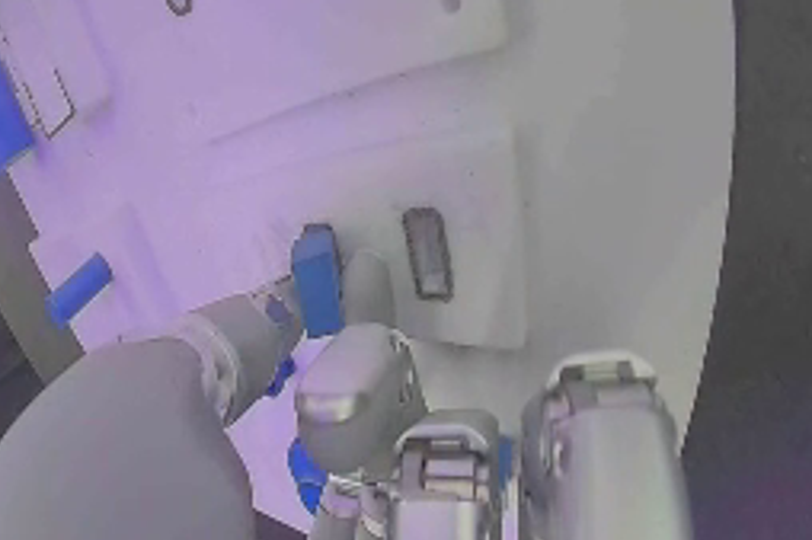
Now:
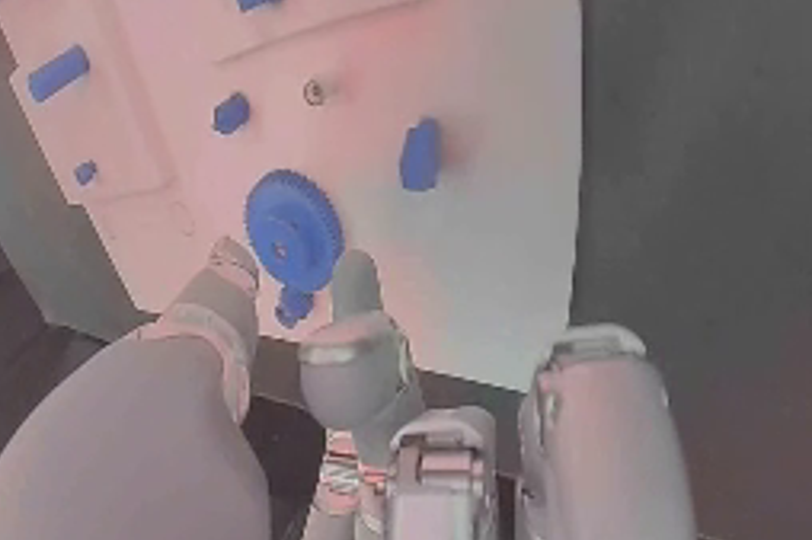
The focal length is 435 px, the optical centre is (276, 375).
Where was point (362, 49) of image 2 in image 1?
[437, 363]
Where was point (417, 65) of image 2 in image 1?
[498, 393]
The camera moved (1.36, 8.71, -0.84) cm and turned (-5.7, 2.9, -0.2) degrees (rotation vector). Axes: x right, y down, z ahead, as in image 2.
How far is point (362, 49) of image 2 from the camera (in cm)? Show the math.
Same point in image 1: (437, 363)
Lens distortion: too large to triangulate
Depth by eye ≈ 15.4 cm
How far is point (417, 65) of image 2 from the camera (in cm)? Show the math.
Same point in image 1: (498, 393)
Lens distortion: too large to triangulate
Depth by eye ≈ 14.7 cm
